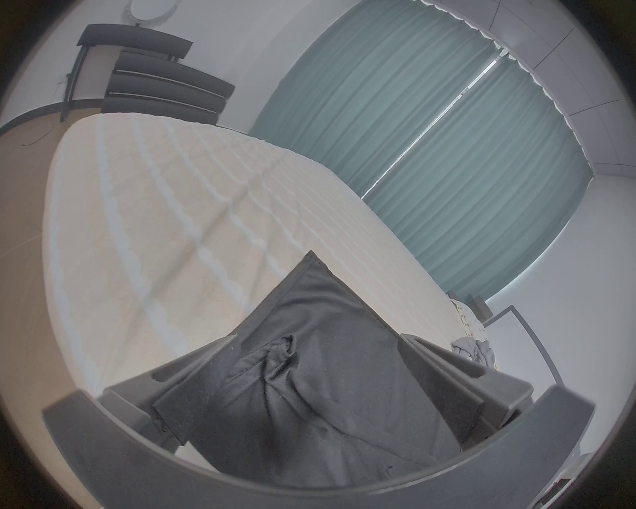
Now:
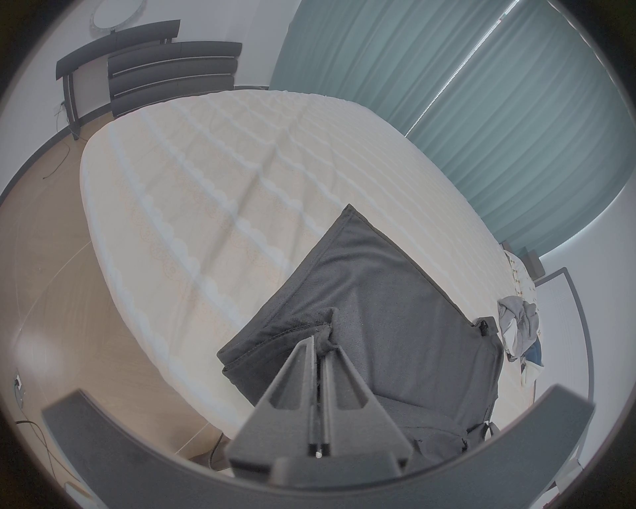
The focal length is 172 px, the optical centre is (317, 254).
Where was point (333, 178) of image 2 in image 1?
[297, 225]
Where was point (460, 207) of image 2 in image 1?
[409, 262]
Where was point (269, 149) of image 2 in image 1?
[241, 188]
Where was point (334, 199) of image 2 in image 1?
[296, 244]
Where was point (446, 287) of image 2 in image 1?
[402, 333]
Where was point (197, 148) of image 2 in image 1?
[173, 169]
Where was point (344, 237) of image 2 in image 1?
[306, 280]
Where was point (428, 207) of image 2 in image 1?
[381, 261]
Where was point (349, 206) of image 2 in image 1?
[311, 252]
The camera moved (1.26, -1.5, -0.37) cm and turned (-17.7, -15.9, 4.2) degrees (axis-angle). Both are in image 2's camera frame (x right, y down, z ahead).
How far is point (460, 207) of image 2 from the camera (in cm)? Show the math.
Same point in image 1: (409, 262)
Lens distortion: too large to triangulate
Depth by eye ~ 69.6 cm
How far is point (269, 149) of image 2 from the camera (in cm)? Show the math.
Same point in image 1: (241, 188)
Lens distortion: too large to triangulate
Depth by eye ~ 28.2 cm
